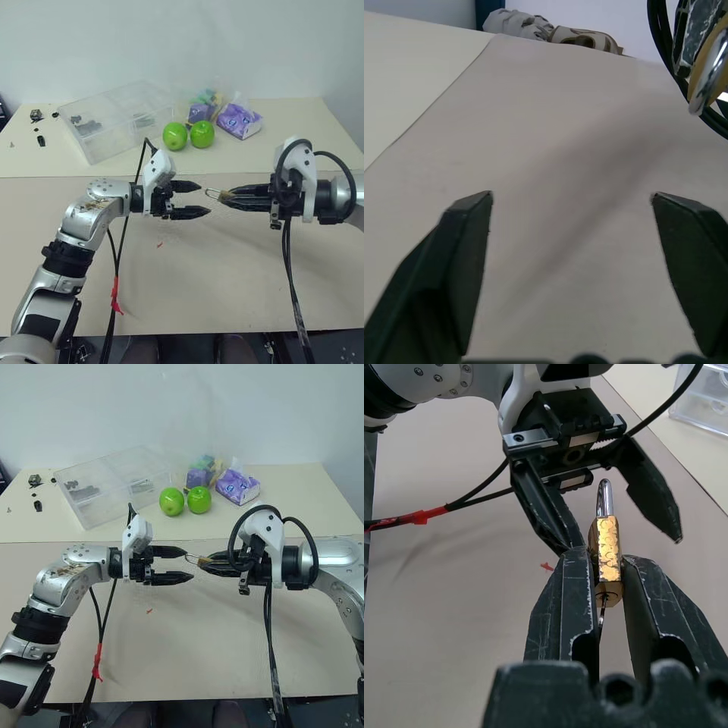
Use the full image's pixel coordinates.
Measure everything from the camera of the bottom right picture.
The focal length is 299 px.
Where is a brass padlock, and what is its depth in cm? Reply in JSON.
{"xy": [606, 554], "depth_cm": 9.6}
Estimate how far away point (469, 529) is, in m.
0.298
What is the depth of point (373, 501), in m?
0.329
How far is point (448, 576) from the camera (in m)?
0.266
